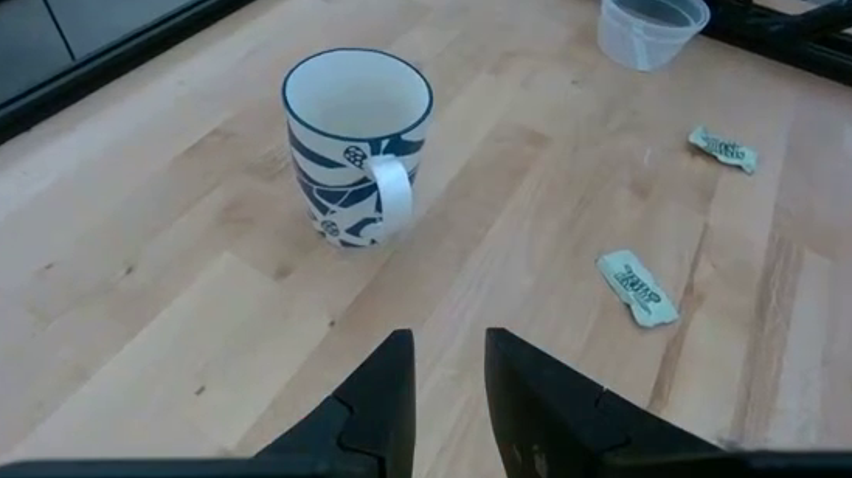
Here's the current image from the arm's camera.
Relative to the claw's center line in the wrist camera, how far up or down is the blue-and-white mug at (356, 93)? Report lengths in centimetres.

up 4.4 centimetres

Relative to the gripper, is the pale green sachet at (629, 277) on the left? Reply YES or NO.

NO

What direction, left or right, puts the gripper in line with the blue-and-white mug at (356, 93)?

left

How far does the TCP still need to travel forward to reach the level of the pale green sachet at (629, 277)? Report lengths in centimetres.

approx. 23.7 centimetres

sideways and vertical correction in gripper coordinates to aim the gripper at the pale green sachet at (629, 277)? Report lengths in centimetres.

right 15.4 centimetres; down 8.1 centimetres

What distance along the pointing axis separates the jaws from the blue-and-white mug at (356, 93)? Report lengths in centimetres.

approx. 23.9 centimetres

